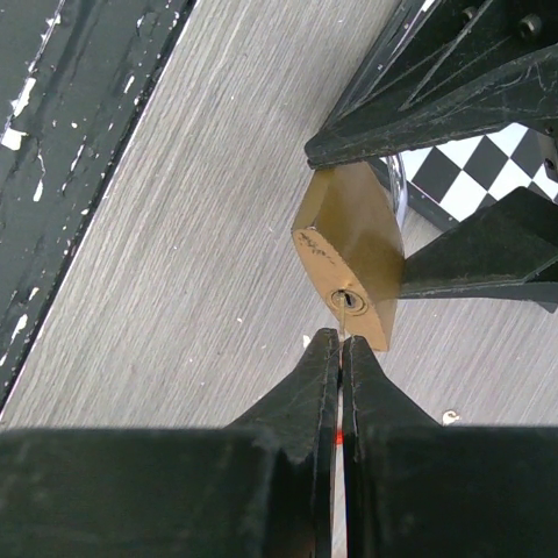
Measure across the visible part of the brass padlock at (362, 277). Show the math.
Actual span ≈ 7.0 cm
Opposite edges: (321, 169), (389, 345)
Span in the image = √((389 − 321)² + (345 − 169)²) = 189 px
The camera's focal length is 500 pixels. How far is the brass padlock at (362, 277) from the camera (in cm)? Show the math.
Depth = focal length × actual span ÷ span in the image = 500 × 7.0 ÷ 189 = 18.5 cm
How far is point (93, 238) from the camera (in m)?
0.346
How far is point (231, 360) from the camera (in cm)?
41.6
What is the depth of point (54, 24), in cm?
29.9
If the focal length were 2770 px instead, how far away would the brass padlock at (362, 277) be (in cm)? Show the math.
Depth = focal length × actual span ÷ span in the image = 2770 × 7.0 ÷ 189 = 102.6 cm
